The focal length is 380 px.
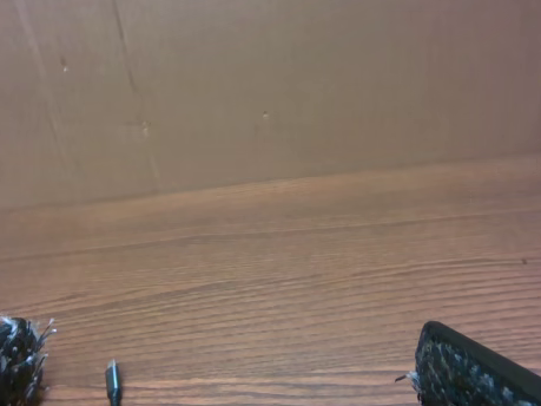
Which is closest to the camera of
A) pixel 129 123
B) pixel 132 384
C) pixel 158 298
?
pixel 132 384

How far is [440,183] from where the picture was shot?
57.0 cm

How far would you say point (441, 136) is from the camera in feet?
2.043

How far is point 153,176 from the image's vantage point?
0.627m

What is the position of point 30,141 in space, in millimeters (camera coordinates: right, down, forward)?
(-395, -102, 589)

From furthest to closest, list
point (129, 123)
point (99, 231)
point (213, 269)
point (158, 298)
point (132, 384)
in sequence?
point (129, 123)
point (99, 231)
point (213, 269)
point (158, 298)
point (132, 384)

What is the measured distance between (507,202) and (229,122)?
1.281ft

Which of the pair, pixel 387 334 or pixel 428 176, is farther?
pixel 428 176

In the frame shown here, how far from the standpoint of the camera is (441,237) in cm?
44.9

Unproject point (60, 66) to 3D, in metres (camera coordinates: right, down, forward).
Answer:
(-0.316, -0.205, 0.543)

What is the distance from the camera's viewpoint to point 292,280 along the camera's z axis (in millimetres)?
403

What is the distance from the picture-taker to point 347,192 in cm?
57.1

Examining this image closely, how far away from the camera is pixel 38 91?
556 millimetres

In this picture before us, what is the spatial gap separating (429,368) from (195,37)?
1.782ft

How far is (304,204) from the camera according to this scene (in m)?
0.549

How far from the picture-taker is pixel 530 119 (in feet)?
2.028

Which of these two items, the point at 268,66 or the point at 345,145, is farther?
the point at 345,145

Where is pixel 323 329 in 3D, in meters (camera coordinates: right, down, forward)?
(0.045, 0.110, 0.340)

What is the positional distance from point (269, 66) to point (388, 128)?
20.8 centimetres

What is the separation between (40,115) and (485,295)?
63.5 cm

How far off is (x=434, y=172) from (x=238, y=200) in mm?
297

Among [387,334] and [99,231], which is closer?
[387,334]

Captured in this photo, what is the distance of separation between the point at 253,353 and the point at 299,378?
0.044 metres
